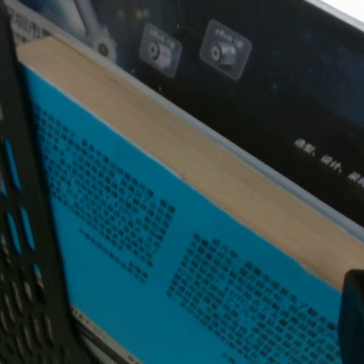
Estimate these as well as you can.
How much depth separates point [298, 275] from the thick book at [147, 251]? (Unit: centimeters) By about 3.7 centimetres.
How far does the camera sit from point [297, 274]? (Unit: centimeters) I'd estimate 13.6 centimetres.
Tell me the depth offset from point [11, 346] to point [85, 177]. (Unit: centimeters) I'd say -14.1 centimetres.
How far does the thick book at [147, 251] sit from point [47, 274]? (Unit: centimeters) About 7.2 centimetres, straight-line.
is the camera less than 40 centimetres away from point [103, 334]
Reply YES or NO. YES
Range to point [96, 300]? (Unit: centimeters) About 21.3 centimetres.
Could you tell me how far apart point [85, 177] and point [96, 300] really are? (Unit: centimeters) About 6.9 centimetres, straight-line.
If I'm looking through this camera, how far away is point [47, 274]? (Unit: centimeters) Depth: 22.2 centimetres.
